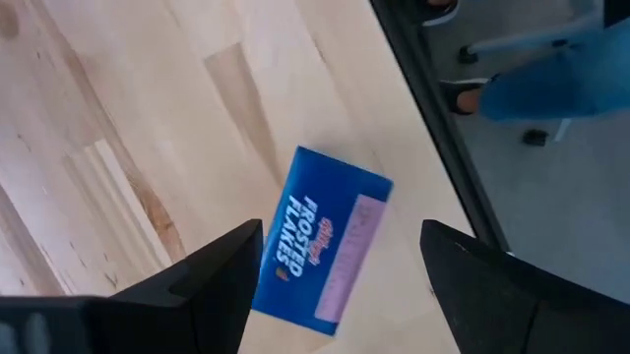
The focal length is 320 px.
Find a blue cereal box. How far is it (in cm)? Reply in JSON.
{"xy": [331, 206], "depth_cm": 13.0}
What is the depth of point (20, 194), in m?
0.246
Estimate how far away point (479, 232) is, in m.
0.263
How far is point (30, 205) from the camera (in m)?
0.247
